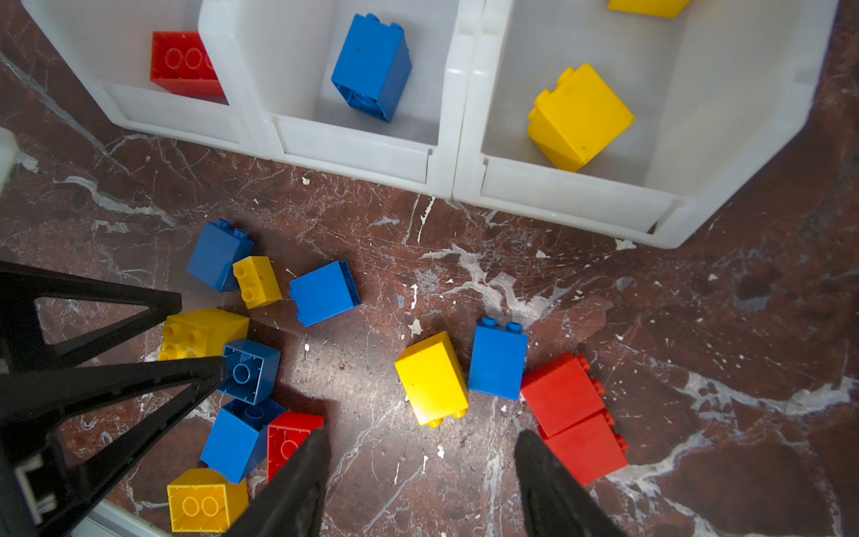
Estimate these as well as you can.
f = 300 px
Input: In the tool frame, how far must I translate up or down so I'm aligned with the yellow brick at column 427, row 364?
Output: Down 0.038 m.
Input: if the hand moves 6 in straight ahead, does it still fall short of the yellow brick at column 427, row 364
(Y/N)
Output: N.
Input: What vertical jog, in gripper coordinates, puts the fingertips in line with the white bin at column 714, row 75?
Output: Up 0.101 m.
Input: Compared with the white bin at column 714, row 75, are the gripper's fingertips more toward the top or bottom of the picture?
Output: Bottom.
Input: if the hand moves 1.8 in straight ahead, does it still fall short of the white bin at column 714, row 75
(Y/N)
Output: Y.
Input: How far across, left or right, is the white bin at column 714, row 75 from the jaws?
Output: Right 0.137 m.
